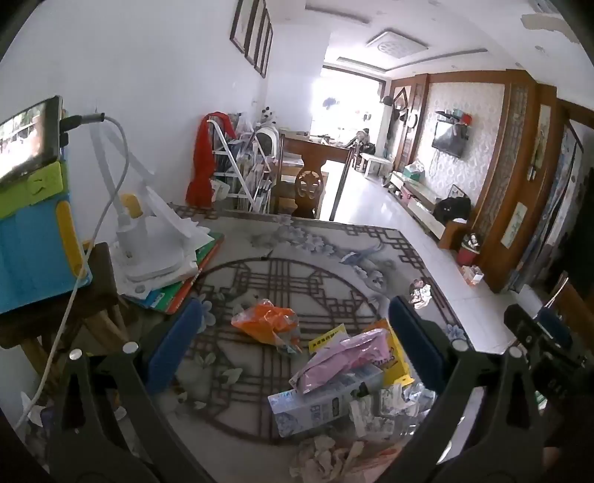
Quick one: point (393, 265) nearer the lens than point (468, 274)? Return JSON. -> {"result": true}
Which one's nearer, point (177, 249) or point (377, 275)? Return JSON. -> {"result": "point (177, 249)"}
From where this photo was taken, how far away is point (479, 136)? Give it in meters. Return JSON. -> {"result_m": 1.98}
